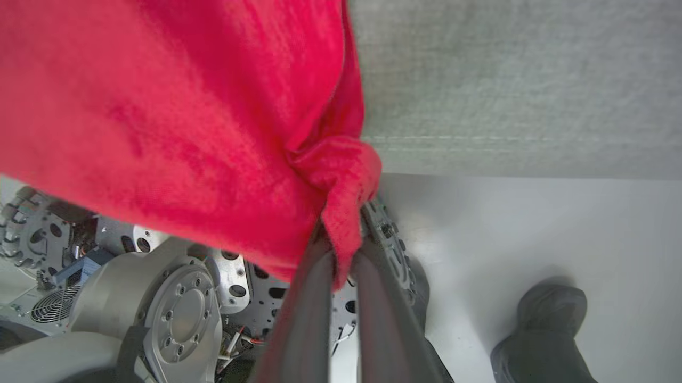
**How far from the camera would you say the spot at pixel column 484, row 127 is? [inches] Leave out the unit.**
6.6

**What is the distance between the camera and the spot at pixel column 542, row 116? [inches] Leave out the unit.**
6.2

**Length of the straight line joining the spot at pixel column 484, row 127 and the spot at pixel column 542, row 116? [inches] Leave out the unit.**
1.3

